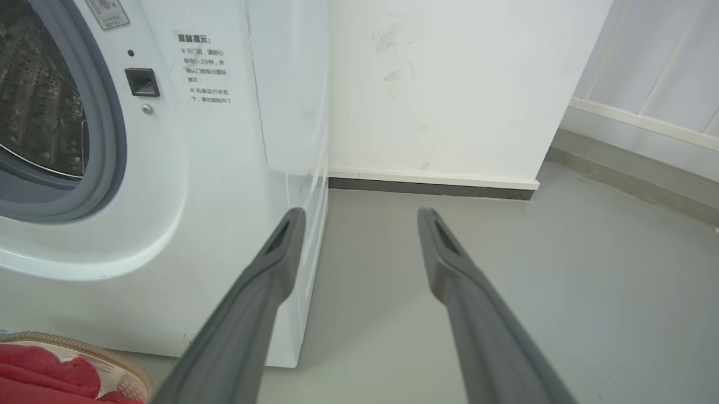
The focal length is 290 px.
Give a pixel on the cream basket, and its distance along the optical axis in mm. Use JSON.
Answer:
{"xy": [75, 343], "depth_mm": 370}

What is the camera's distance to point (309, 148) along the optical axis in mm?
465

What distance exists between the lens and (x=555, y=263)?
0.746 metres

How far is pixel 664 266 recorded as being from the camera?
0.742 meters

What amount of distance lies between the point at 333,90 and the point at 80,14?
0.657m

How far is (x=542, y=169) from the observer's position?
3.806ft

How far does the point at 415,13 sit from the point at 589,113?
3.522ft

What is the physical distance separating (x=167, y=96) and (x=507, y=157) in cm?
91.1

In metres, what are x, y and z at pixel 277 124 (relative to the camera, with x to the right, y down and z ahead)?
(-0.079, -0.075, 0.277)

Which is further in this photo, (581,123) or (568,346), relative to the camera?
(581,123)

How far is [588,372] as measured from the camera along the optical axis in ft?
1.711

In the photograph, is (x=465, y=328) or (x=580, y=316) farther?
(x=580, y=316)

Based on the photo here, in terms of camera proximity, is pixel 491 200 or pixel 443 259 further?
pixel 491 200

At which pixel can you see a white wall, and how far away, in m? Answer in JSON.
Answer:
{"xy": [427, 81], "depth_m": 0.789}

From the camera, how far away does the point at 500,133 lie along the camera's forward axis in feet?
2.796

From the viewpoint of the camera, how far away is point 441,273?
8.8cm

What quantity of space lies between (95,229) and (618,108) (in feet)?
5.674

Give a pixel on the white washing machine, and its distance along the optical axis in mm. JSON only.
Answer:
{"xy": [219, 196], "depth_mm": 274}

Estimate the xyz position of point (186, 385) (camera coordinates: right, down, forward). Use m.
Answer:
(-0.034, 0.036, 0.055)

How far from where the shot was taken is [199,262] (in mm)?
330
